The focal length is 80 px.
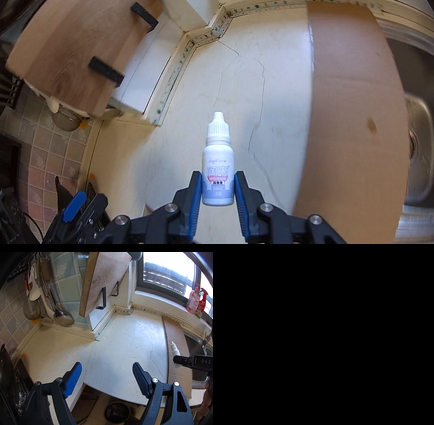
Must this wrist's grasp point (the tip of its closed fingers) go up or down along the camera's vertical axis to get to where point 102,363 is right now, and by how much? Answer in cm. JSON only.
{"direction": "down", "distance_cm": 4.3}

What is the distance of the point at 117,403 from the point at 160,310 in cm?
92.4

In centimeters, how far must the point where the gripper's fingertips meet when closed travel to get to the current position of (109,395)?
16.0

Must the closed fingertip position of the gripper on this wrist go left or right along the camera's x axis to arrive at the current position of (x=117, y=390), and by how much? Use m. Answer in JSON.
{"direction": "right", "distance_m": 0.036}

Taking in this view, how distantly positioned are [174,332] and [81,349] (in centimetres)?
51.0

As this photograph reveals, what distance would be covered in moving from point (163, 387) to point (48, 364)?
1.302 feet

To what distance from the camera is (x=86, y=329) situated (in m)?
0.352

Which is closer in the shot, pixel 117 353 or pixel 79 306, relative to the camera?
pixel 79 306

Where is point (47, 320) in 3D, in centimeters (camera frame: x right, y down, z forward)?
(-32.0, -12.2, 35.2)

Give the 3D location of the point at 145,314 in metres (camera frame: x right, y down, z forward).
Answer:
(0.269, -0.193, 0.489)

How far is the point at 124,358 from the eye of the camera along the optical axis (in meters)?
0.299

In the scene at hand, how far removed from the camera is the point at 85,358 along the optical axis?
310 millimetres

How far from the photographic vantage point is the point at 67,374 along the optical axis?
0.079 meters

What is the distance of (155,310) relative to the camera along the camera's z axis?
1.543 feet

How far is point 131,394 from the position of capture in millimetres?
213

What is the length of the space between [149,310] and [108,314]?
12.44 inches

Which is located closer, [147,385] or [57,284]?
[147,385]

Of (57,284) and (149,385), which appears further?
(57,284)

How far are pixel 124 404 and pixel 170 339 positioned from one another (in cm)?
64.2

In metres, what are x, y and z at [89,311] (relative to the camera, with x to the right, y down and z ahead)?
(-0.049, -0.094, 0.234)

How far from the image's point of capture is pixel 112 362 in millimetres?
292

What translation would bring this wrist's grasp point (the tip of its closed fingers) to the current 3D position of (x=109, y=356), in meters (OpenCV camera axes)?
(0.013, 0.018, 0.181)

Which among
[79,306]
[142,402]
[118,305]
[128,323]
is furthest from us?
[118,305]

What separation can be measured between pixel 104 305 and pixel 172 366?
1.163ft

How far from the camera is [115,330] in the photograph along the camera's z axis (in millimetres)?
397

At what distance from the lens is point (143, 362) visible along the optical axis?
280mm

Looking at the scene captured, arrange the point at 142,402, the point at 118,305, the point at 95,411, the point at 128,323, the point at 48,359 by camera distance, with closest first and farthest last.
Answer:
the point at 142,402, the point at 48,359, the point at 128,323, the point at 118,305, the point at 95,411
